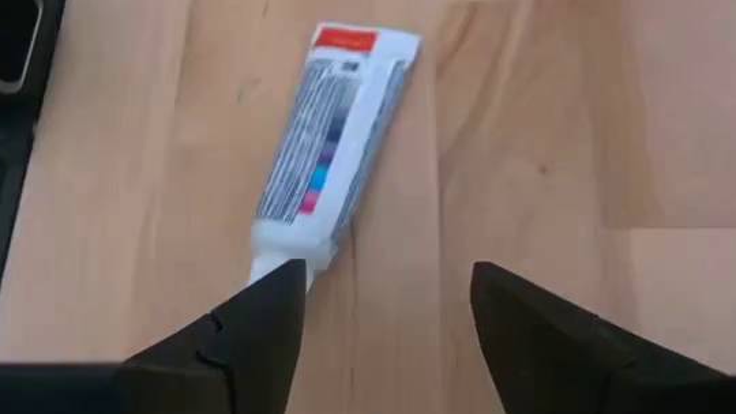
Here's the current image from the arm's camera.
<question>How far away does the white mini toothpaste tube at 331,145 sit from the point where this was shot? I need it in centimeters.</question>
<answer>13.1</answer>
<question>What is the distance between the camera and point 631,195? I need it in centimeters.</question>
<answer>12.6</answer>
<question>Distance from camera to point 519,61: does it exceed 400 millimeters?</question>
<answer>nope</answer>
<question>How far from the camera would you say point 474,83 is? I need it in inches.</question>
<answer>5.6</answer>
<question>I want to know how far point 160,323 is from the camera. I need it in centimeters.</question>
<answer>13.5</answer>
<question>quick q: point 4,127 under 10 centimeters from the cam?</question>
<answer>nope</answer>
